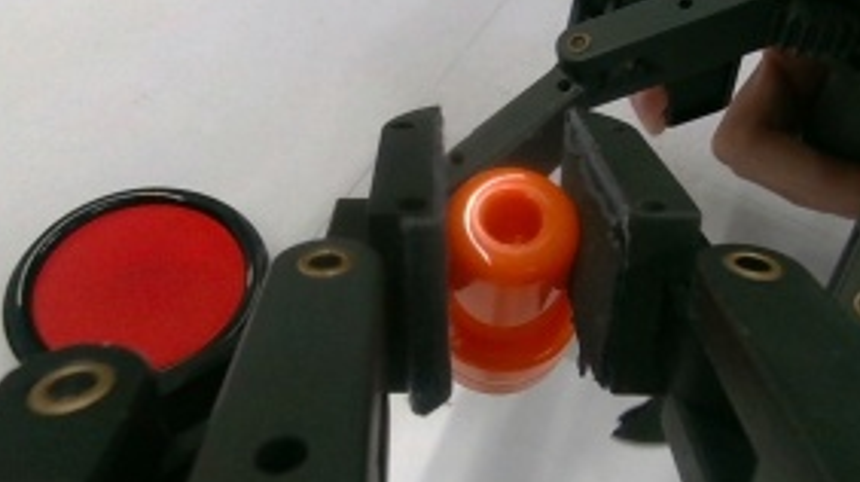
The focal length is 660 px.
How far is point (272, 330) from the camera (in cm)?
6.4
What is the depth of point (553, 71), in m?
0.139
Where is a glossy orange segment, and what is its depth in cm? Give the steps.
Location: (513, 221)
Endpoints: (512, 169), (512, 388)
Span in pixels = 388 - 169 = 219 px
Physical span ≈ 3.5 cm
Distance = focal length * physical span / span in pixels = 660 * 3.5 / 219 = 10.5 cm
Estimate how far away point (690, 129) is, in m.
0.279
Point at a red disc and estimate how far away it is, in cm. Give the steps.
Location: (141, 282)
Endpoints: (43, 263), (241, 302)
Span in pixels = sqrt((241 - 43)^2 + (302 - 263)^2) = 202 px
Physical span ≈ 5.5 cm
Distance = focal length * physical span / span in pixels = 660 * 5.5 / 202 = 18.0 cm
